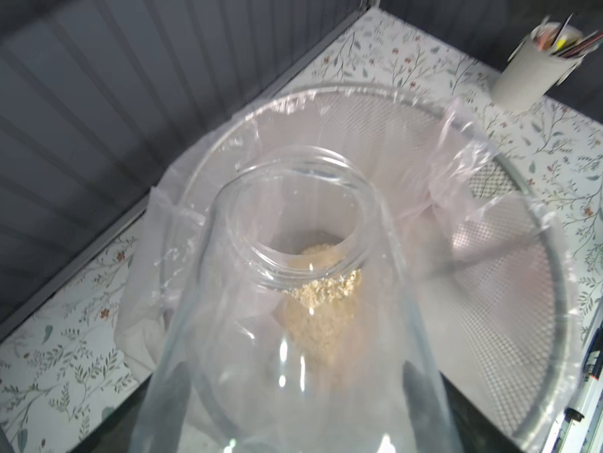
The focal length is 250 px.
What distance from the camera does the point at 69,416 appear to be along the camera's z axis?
1.209 feet

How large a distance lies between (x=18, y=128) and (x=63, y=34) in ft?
0.384

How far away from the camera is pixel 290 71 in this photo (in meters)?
0.614

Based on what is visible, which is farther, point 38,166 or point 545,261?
point 38,166

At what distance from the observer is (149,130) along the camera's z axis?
16.92 inches

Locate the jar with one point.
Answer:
(295, 242)

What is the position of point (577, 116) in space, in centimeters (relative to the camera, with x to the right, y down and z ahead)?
(60.5, -22.7, 57.7)

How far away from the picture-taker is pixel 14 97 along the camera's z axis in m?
0.274

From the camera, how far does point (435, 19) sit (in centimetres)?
65.1

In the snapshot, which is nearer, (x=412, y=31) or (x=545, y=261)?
(x=545, y=261)

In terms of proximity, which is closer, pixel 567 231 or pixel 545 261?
pixel 545 261

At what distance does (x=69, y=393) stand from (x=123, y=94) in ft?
1.424

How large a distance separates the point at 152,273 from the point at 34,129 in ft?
1.055

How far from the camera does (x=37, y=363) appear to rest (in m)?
0.390

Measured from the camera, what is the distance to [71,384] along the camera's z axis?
1.255ft

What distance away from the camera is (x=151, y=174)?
0.491m

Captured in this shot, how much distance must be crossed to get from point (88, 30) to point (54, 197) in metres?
0.228

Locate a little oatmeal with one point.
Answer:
[322,291]

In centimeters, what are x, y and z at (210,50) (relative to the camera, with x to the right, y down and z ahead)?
(-15.9, -28.5, 43.1)
